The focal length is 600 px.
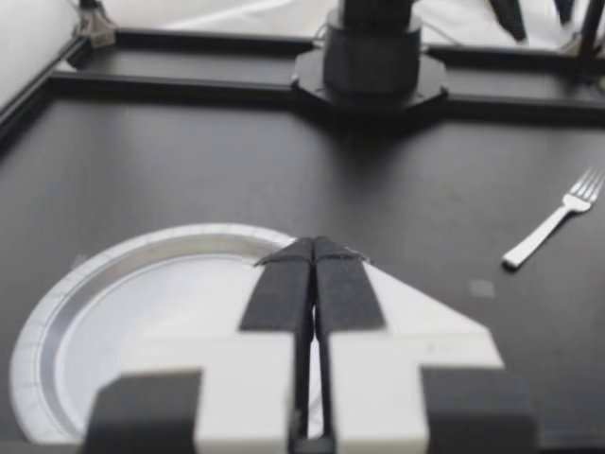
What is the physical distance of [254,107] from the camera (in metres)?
0.753

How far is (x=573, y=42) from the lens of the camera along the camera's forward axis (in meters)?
0.858

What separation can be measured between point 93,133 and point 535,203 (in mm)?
493

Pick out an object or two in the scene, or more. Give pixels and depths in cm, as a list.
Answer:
- fork [548,222]: 56.7 cm

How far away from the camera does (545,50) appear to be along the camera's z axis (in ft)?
2.858

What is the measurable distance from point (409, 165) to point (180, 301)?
0.975ft

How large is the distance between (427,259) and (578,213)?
0.172m

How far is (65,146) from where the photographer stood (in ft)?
2.206

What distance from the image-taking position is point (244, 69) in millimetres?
841

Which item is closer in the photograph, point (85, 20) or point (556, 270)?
point (556, 270)

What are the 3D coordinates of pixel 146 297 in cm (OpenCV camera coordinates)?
(-14.1, 5.9, 48.6)

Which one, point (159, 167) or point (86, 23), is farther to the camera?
point (86, 23)

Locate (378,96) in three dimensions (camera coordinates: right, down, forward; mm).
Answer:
(68, -153, 726)

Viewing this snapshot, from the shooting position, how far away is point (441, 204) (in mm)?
595

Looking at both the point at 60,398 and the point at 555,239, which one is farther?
the point at 555,239

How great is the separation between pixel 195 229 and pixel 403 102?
316 mm

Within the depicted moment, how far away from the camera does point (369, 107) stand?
2.339ft

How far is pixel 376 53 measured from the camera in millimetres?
699
